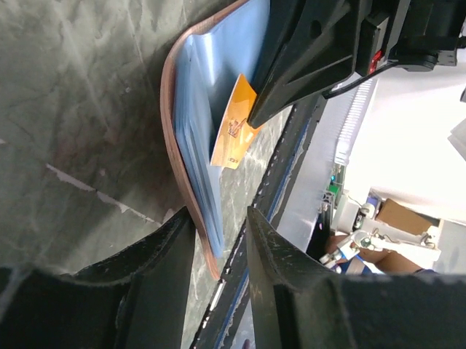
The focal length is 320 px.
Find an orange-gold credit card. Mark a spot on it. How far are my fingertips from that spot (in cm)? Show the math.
Where the fingertips would meet: pixel (220, 213), depth ~ 14.9 cm
Orange-gold credit card: pixel (237, 134), depth ~ 21.5 cm
Ahead = object depth - fingertip depth = 21.5 - 14.9 = 6.6 cm
Right of the fingertips ~ 0.9 cm
Down from the fingertips ~ -4.6 cm
Distance = sqrt(ahead**2 + right**2 + down**2) = sqrt(6.6**2 + 0.9**2 + (-4.6)**2) = 8.1 cm
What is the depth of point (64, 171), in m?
0.12
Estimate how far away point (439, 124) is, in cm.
136.5
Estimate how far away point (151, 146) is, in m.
0.16
